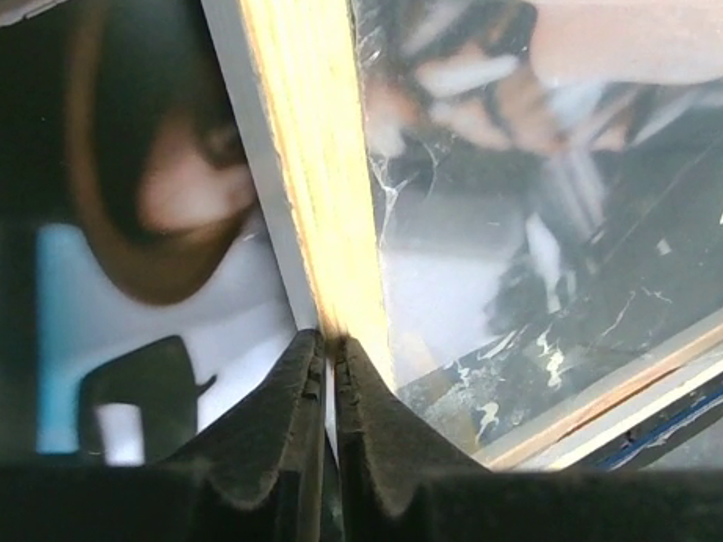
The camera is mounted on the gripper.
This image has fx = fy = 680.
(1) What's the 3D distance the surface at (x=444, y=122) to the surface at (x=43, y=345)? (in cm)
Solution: Roughly 9.5 cm in a straight line.
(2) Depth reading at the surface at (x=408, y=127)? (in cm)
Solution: Depth: 14.2 cm.
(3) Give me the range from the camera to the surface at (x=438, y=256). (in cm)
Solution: Its depth is about 17.8 cm.
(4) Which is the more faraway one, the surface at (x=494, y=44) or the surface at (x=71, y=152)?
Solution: The surface at (x=494, y=44) is deeper.
